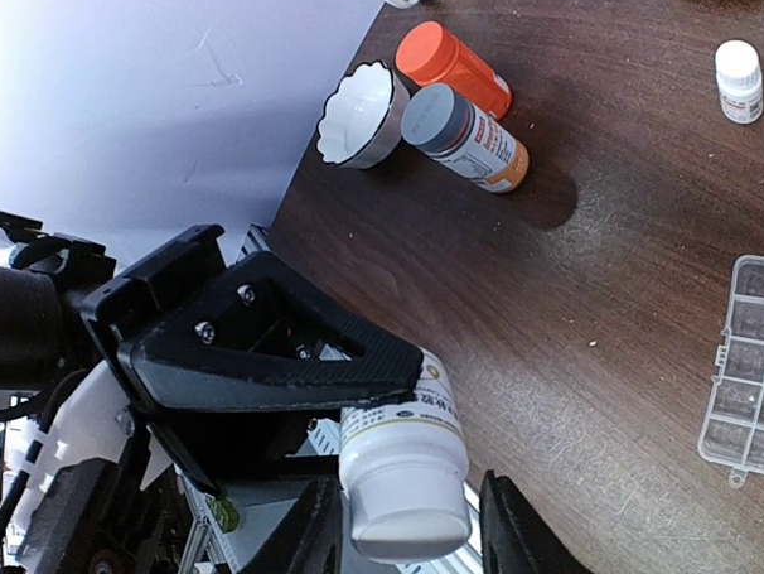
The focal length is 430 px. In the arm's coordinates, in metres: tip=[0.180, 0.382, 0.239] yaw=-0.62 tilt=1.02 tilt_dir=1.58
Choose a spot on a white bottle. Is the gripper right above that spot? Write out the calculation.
White bottle: at (404, 463)
Spot straight below the gripper: (410, 497)
Error right in the picture ≈ 0.002 m
Error up in the picture ≈ 0.009 m
Picture right, in the arm's axes = (cos(yaw), sin(yaw)) = (cos(-0.62), sin(-0.62)) = (0.814, -0.581)
Picture up, in the arm's axes = (-sin(yaw), cos(yaw)) = (0.581, 0.814)
Move = error right * picture right + error up * picture up = 0.002 * (0.814, -0.581) + 0.009 * (0.581, 0.814) = (0.007, 0.006) m
New position = tip + move = (0.180, 0.382) + (0.007, 0.006) = (0.187, 0.388) m
Distance to move = sqrt(0.007^2 + 0.006^2) = 0.009 m
Lined up (within 0.02 m)? 0.009 < 0.02, so yes
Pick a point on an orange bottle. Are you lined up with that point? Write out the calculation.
Orange bottle: at (431, 56)
Spot straight below the gripper: (410, 497)
Error right in the picture ≈ -0.071 m, ignoring height (the point only appears right of the landing spot because of the viewpoint)
Error up in the picture ≈ 0.279 m
Picture right, in the arm's axes = (cos(yaw), sin(yaw)) = (cos(-0.62), sin(-0.62)) = (0.814, -0.581)
Picture up, in the arm's axes = (-sin(yaw), cos(yaw)) = (0.581, 0.814)
Move = error right * picture right + error up * picture up = -0.071 * (0.814, -0.581) + 0.279 * (0.581, 0.814) = (0.104, 0.268) m
New position = tip + move = (0.180, 0.382) + (0.104, 0.268) = (0.284, 0.650) m
Distance to move = sqrt(0.104^2 + 0.268^2) = 0.287 m
Lined up (within 0.02 m)? 0.287 >= 0.02, so no
